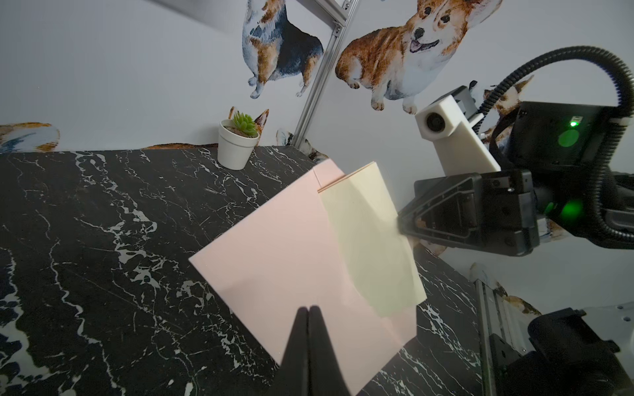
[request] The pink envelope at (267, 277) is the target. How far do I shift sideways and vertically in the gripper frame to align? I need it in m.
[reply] 0.029 m left; 0.028 m down
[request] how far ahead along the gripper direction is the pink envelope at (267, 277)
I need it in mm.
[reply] approximately 48 mm
